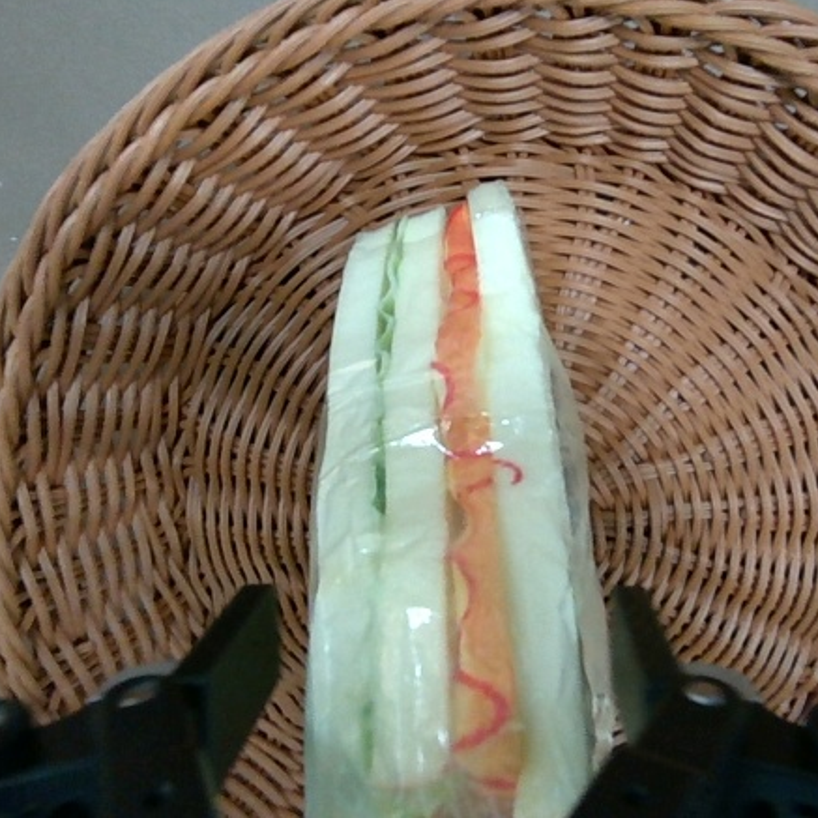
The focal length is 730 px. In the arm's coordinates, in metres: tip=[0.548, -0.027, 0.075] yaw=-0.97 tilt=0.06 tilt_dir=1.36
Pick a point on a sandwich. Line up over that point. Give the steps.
Sandwich: at (453, 482)
Going straight down, the gripper lands at: (449, 610)
Offset right in the picture: about 0.004 m
Offset up in the picture: about 0.036 m
Picture right, in the arm's axes = (cos(yaw), sin(yaw)) = (cos(-0.97), sin(-0.97)) = (0.565, -0.825)
Picture up, in the arm's axes = (-sin(yaw), cos(yaw)) = (0.825, 0.565)
Move = offset right * picture right + offset up * picture up = 0.004 * (0.565, -0.825) + 0.036 * (0.825, 0.565) = (0.032, 0.017) m
Target = tip + move = (0.548, -0.027) + (0.032, 0.017) = (0.580, -0.010) m
Length of the move = sqrt(0.032^2 + 0.017^2) = 0.036 m
Already lined up (within 0.02 m)? 0.036 >= 0.02, so no
